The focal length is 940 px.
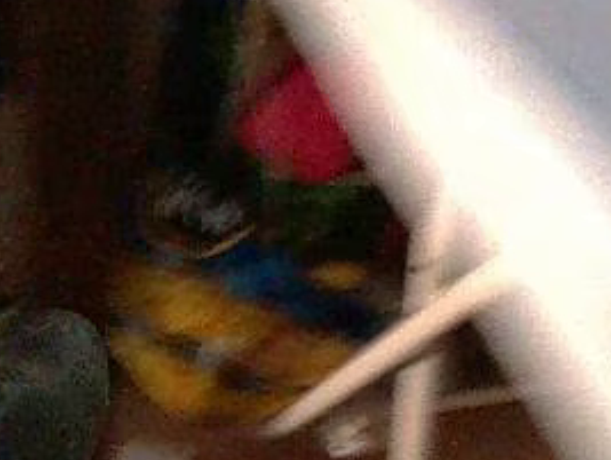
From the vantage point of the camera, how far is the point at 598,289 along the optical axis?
0.565ft

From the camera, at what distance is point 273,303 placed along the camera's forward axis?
0.94m

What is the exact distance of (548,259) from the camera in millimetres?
185

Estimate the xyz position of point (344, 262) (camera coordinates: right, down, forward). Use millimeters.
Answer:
(43, 36, 1016)

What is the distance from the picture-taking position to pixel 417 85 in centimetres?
23.1

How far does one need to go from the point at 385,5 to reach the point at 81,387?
0.579 feet

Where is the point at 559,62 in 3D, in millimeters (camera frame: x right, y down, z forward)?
(61, -40, 226)

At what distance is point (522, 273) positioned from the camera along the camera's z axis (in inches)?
7.49

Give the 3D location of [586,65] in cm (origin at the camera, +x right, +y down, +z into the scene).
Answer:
(6.8, -3.9, 22.7)

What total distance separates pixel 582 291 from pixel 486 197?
3.7cm

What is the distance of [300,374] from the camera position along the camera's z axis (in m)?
0.93

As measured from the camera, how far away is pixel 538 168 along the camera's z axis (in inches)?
7.61

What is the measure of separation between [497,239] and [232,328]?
0.73 metres

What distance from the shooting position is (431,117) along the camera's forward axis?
0.737 feet

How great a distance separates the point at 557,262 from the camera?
0.18 metres
